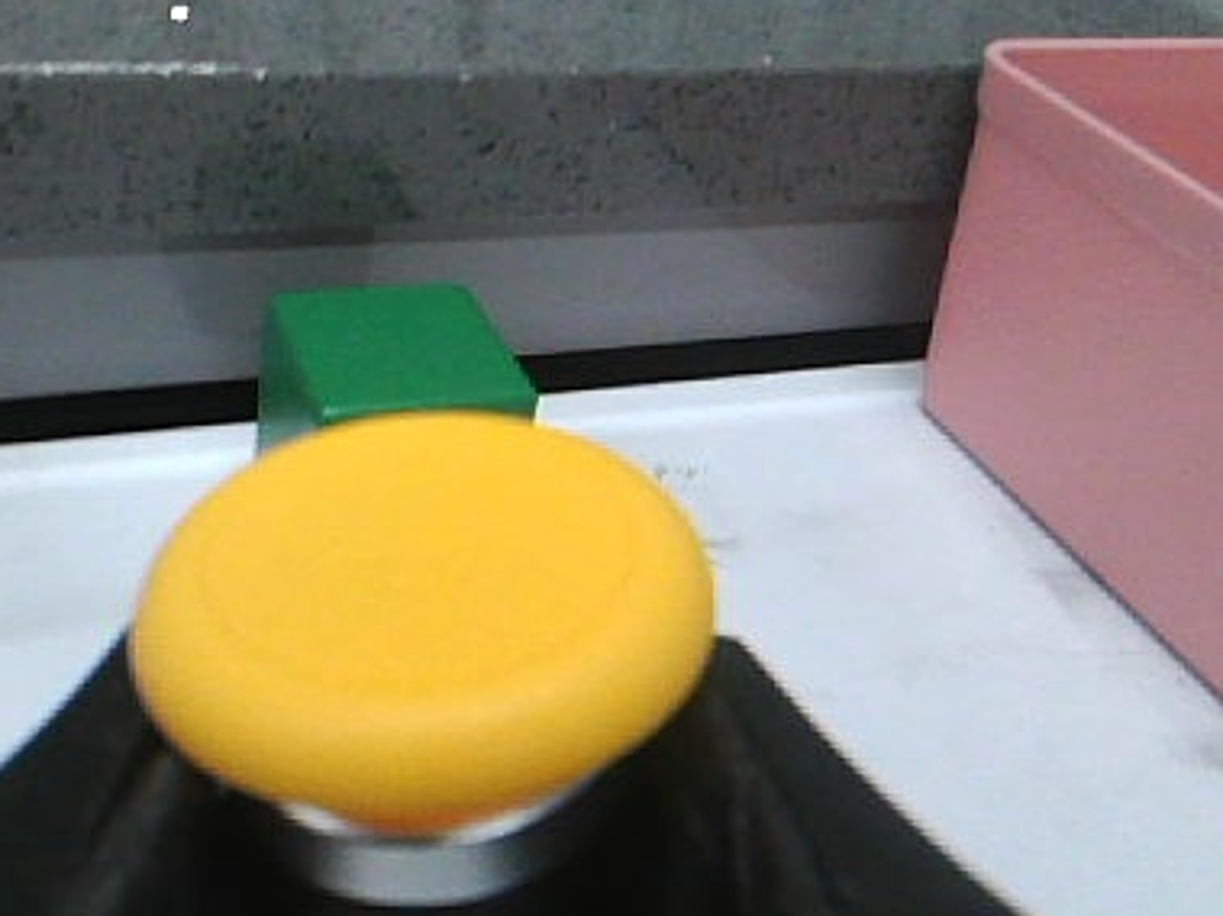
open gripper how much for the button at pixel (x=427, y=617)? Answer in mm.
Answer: Best guess: 39 mm.
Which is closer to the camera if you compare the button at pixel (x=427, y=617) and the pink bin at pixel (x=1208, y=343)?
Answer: The button is nearer the lens.
